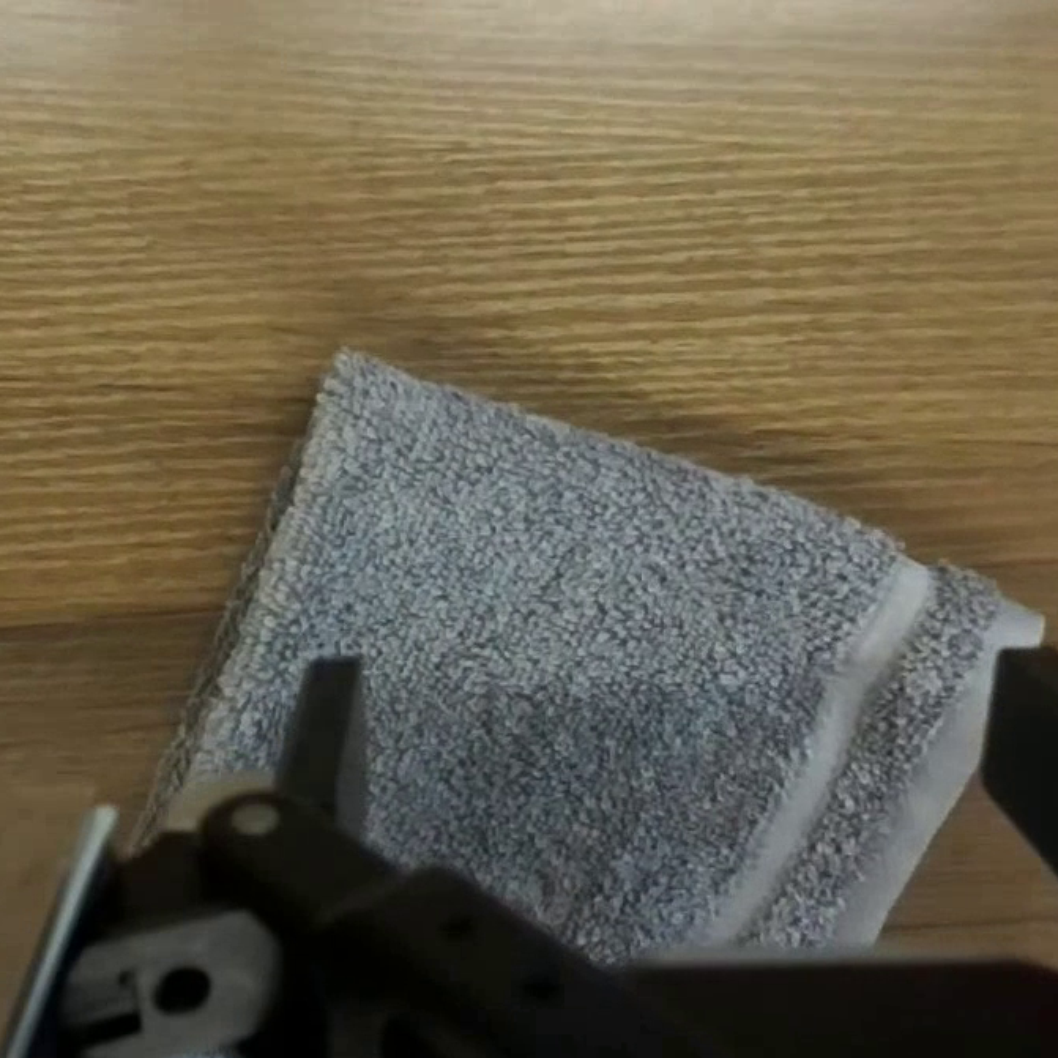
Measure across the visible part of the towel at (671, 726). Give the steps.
Physical size ≈ 16.9 cm
Opposite edges: (239, 586), (945, 815)
Size in pixels = sqrt((945 - 239)^2 + (815 - 586)^2) = 742 px
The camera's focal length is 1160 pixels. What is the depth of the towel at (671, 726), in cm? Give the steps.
Distance from the camera = focal length * physical size / size in pixels = 1160 * 16.9 / 742 = 26.4 cm
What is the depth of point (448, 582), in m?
0.257
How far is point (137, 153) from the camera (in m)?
0.244
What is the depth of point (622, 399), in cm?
26.7
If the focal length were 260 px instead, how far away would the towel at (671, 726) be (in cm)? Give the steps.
Distance from the camera = focal length * physical size / size in pixels = 260 * 16.9 / 742 = 5.9 cm
